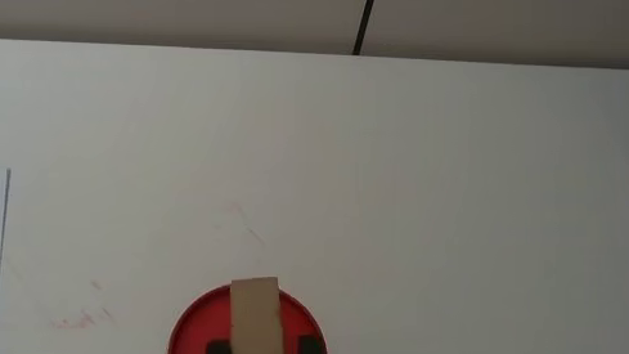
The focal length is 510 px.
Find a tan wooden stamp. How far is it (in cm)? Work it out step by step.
Pixel: (259, 352)
Endpoints: (231, 353), (284, 349)
Apparent size = √((284 - 231)² + (353 - 349)²) = 53 px
Physical size ≈ 1.8 cm
Depth = focal length · physical size / apparent size = 510 · 1.8 / 53 = 17.3 cm
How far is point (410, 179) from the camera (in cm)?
28.0
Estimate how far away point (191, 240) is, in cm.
25.4
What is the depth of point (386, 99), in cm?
30.3
